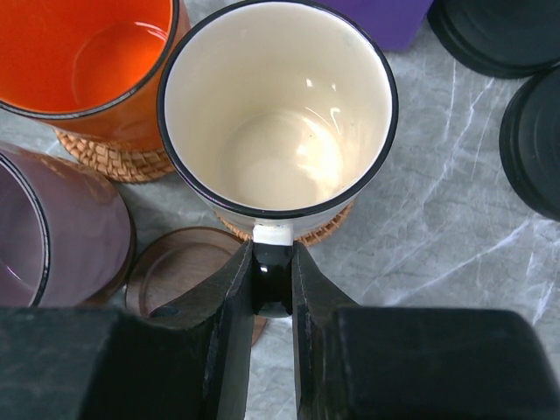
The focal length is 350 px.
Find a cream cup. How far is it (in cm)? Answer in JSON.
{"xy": [278, 114], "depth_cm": 17.1}
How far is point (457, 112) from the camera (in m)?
0.233
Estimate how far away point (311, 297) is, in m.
0.087
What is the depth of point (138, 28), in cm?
20.3
